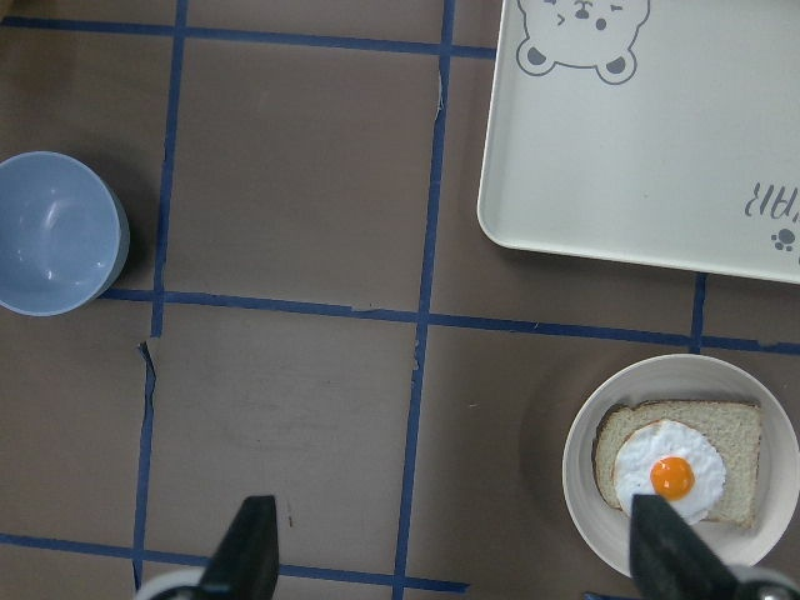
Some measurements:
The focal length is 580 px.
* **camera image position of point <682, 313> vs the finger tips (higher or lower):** Higher.
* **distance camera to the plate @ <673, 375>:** 0.498 m.
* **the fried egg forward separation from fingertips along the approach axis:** 0.314 m.
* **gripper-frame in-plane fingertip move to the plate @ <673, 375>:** 0.217 m to the right and 0.044 m down.
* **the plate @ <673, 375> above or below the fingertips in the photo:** Above.
